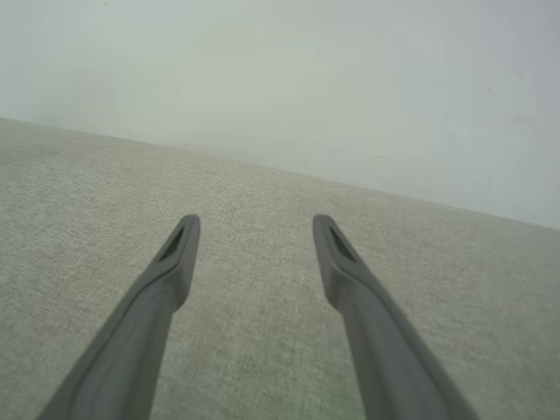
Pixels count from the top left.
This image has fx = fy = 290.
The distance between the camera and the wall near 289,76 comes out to 17.0 inches.
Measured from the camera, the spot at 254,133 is 19.2 inches away.
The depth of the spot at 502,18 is 13.4 inches.
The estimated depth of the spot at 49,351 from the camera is 4.4 inches.
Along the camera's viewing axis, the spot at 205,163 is 12.8 inches out.
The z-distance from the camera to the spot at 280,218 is 9.2 inches.
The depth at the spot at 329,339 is 5.5 inches.
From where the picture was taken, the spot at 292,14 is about 15.5 inches away.
